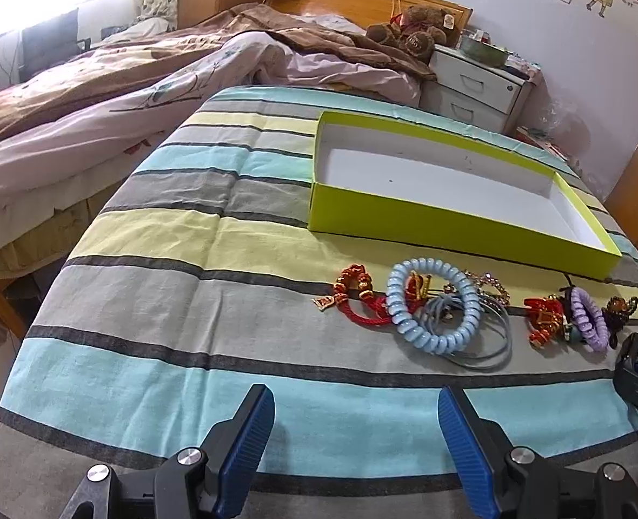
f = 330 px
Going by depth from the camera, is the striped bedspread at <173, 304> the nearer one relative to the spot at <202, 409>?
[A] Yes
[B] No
[B] No
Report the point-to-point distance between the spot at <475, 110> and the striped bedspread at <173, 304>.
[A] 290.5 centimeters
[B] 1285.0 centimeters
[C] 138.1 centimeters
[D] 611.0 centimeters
[C] 138.1 centimeters
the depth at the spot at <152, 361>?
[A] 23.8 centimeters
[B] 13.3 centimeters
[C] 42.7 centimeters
[B] 13.3 centimeters
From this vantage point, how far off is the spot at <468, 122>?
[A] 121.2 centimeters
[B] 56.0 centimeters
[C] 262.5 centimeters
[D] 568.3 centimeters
[A] 121.2 centimeters
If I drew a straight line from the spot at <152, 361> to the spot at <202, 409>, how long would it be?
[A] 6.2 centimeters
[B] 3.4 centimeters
[B] 3.4 centimeters
